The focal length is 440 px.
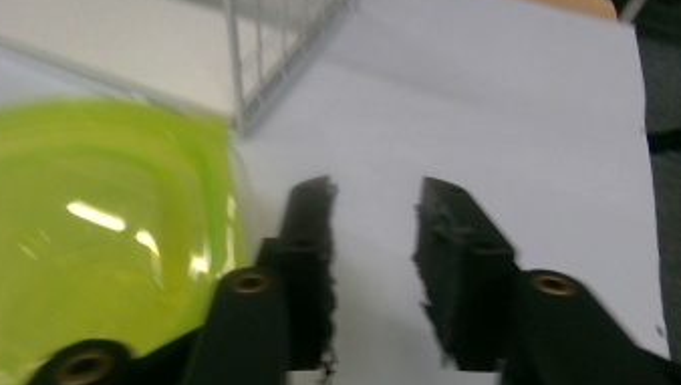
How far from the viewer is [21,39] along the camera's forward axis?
0.230 meters

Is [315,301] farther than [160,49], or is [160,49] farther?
[160,49]

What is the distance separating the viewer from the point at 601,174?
224mm

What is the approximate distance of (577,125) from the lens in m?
0.246

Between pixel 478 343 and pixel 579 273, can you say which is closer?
pixel 478 343

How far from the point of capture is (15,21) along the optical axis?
23.9 cm

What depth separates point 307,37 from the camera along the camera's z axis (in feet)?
0.832

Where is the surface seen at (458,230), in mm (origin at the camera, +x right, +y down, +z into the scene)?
(22, 7, 82)

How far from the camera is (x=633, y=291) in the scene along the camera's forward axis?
182 mm

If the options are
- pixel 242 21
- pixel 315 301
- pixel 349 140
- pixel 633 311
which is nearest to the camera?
pixel 315 301

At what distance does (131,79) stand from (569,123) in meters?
0.234

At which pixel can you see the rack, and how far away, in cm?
(289, 15), 26.5 cm

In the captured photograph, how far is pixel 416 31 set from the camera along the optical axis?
285 mm

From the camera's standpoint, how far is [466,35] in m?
0.289

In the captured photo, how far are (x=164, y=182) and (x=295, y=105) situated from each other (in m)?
0.111

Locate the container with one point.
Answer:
(57, 246)

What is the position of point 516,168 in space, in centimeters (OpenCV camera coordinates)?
(8.8, -1.2, 22.0)

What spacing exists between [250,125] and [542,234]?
0.146m

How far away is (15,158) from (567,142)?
0.246 meters
